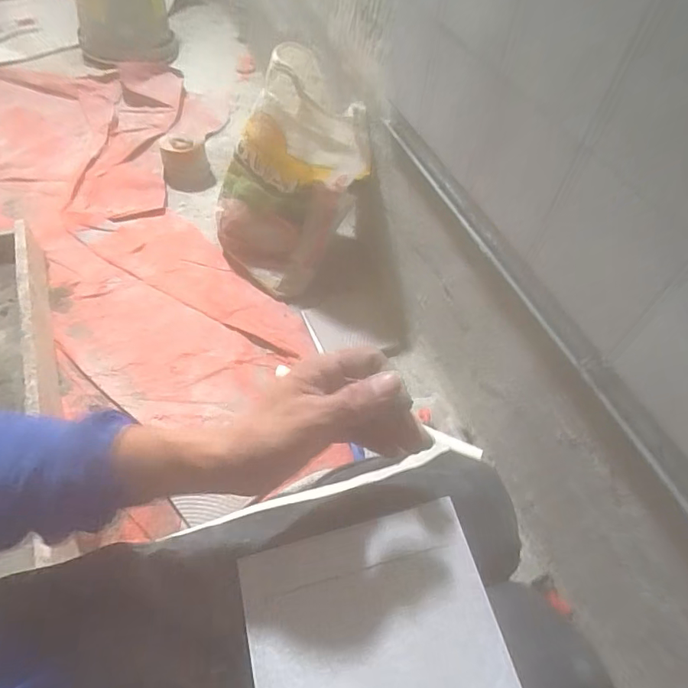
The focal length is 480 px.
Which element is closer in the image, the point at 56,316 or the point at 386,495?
the point at 386,495

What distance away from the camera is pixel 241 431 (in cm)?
28.3

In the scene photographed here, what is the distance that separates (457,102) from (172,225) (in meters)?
0.749

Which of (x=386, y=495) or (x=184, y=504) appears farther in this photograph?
(x=184, y=504)

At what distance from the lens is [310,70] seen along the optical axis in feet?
2.962

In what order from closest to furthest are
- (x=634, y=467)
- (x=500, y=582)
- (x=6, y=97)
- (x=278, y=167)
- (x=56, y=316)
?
(x=500, y=582), (x=634, y=467), (x=278, y=167), (x=56, y=316), (x=6, y=97)

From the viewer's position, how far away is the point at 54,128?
1318 mm

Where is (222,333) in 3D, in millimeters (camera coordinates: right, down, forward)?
(-240, -21, 947)

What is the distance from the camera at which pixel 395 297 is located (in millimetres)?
949

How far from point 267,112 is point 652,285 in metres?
0.645

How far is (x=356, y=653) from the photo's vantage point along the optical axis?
28.3cm

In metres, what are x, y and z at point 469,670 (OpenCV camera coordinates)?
(0.073, 0.189, 0.275)

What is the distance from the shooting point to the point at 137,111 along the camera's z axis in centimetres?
138.3

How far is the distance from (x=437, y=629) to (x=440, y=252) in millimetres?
611

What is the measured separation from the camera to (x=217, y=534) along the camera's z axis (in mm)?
357

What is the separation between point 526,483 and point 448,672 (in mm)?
479

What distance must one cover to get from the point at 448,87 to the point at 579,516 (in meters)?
0.579

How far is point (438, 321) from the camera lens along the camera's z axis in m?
0.843

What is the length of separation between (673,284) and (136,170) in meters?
1.232

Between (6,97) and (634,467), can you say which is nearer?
(634,467)

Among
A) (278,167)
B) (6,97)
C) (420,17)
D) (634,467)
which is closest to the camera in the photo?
(634,467)

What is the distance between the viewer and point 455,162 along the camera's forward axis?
26.13 inches

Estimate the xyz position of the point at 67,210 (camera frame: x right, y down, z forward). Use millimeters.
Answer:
(-652, -315, 1136)
